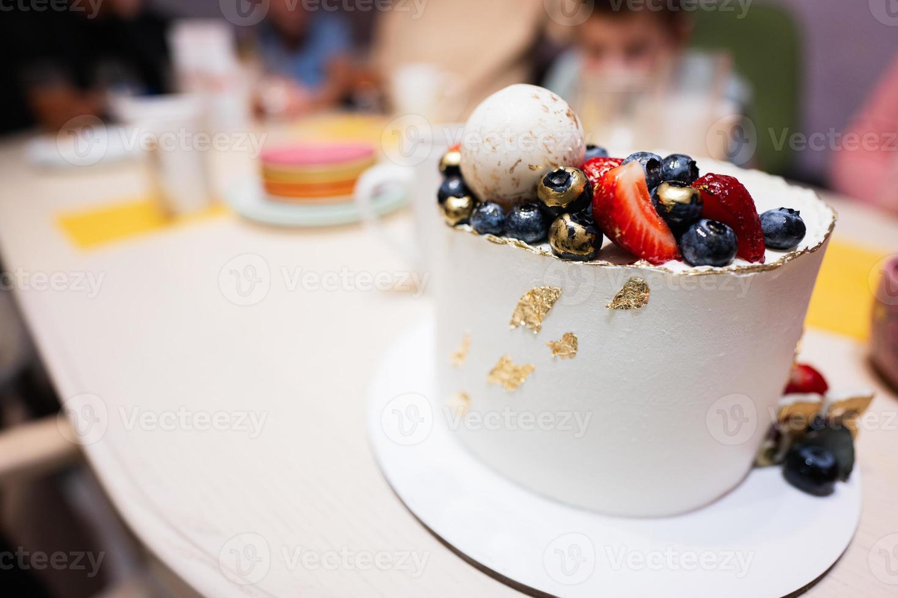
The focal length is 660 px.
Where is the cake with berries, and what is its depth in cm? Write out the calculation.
Pixel: (614, 307)
Endpoints: (474, 114), (737, 483)
Apparent span = sqrt((737 - 474)^2 + (483 - 114)^2) = 453 px
True span: about 18.4 cm
Distance = focal length * true span / apparent span = 660 * 18.4 / 453 = 26.8 cm
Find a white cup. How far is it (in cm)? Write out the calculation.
Pixel: (416, 191)
Endpoints: (393, 248), (431, 126)
Apparent span = sqrt((431 - 393)^2 + (248 - 126)^2) = 128 px
True span: about 8.3 cm
Distance = focal length * true span / apparent span = 660 * 8.3 / 128 = 42.8 cm
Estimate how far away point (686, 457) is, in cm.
27.2
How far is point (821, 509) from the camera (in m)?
0.283
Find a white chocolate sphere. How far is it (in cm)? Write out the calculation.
Pixel: (519, 143)
Endpoints: (467, 183), (567, 105)
Apparent span = sqrt((567 - 467)^2 + (183 - 105)^2) = 127 px
True span: about 5.4 cm
Distance = focal length * true span / apparent span = 660 * 5.4 / 127 = 28.1 cm
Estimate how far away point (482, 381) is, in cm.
29.3
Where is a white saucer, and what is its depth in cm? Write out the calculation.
Pixel: (302, 213)
Endpoints: (225, 199), (404, 204)
Apparent span = sqrt((404 - 225)^2 + (204 - 199)^2) = 179 px
True span: about 15.5 cm
Distance = focal length * true span / apparent span = 660 * 15.5 / 179 = 57.2 cm
